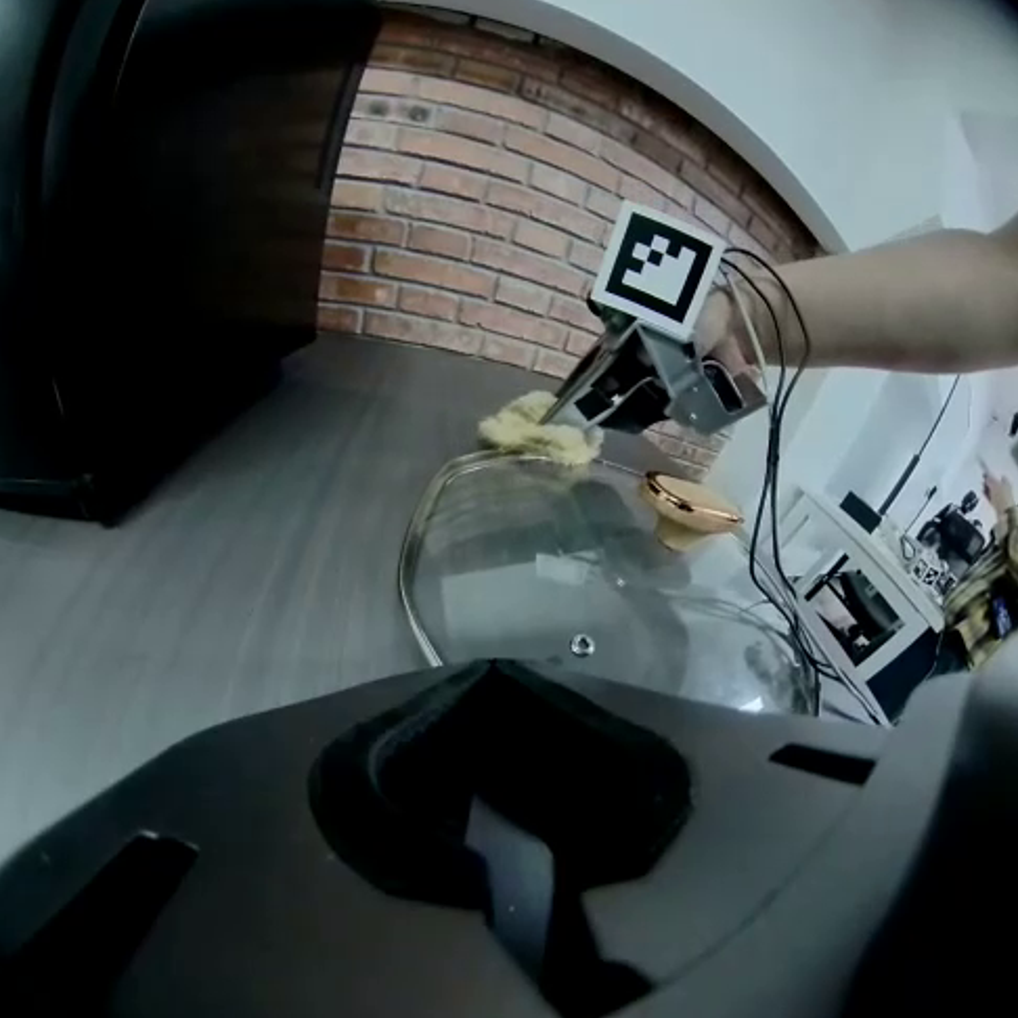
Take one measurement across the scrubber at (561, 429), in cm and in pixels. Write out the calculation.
Physical size ≈ 9.6 cm
Edge pixels: (493, 414), (601, 438)
Size in pixels = √((601 − 493)² + (438 − 414)²) = 111 px
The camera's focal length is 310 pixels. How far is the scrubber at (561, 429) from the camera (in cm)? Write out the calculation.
Depth = focal length × physical size ÷ size in pixels = 310 × 9.6 ÷ 111 = 26.8 cm
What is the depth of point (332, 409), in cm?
28.3
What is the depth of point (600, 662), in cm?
14.5
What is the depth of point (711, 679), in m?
0.14
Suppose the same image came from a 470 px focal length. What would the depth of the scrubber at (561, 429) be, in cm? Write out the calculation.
Depth = focal length × physical size ÷ size in pixels = 470 × 9.6 ÷ 111 = 40.6 cm
